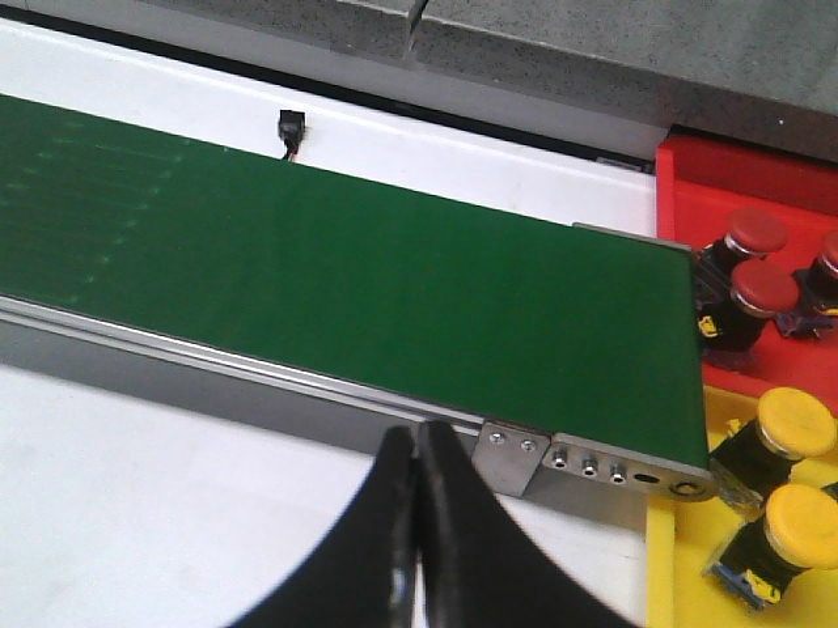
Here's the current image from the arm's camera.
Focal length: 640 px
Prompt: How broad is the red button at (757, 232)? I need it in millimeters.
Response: 35

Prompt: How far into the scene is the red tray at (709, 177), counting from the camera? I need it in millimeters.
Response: 543

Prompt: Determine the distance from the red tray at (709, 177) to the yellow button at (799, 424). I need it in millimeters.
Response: 285

